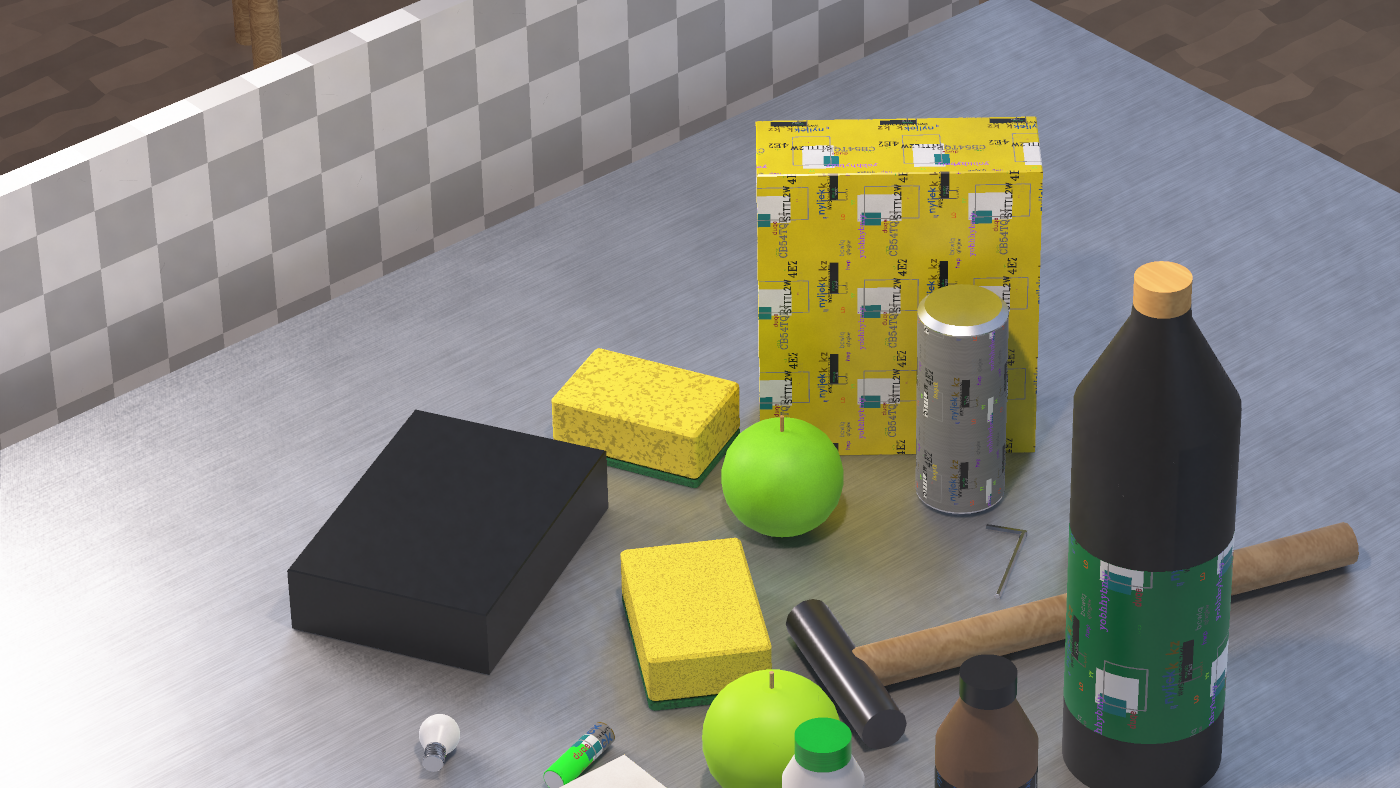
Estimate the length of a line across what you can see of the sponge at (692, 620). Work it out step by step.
Real size ≈ 7.4 cm
Edges: (631, 636), (758, 604)
Size in the image = sqrt((758 - 631)^2 + (636 - 604)^2) = 131 px
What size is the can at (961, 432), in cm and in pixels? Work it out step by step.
Real size ≈ 14.0 cm
Edges: (960, 514), (963, 284)
Size in the image = sqrt((963 - 960)^2 + (514 - 284)^2) = 230 px
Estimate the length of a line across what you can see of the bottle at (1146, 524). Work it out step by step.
Real size ≈ 8.7 cm
Edges: (1069, 522), (1234, 528)
Size in the image = sqrt((1234 - 1069)^2 + (528 - 522)^2) = 165 px
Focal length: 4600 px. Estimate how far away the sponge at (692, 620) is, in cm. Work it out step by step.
Depth = focal length * real size / size in the image = 4600 * 7.4 / 131 = 259.8 cm
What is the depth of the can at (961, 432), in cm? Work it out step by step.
Depth = focal length * real size / size in the image = 4600 * 14.0 / 230 = 280.0 cm
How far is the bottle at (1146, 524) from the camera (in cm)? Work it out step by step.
Depth = focal length * real size / size in the image = 4600 * 8.7 / 165 = 242.5 cm
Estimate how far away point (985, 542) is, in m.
2.704
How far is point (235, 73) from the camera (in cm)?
472.1
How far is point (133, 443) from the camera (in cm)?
280.5
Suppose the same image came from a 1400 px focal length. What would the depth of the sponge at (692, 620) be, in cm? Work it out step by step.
Depth = focal length * real size / size in the image = 1400 * 7.4 / 131 = 79.1 cm
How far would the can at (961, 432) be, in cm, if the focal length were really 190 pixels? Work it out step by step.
Depth = focal length * real size / size in the image = 190 * 14.0 / 230 = 11.6 cm
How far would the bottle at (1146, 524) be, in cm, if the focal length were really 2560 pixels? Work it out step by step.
Depth = focal length * real size / size in the image = 2560 * 8.7 / 165 = 135.0 cm
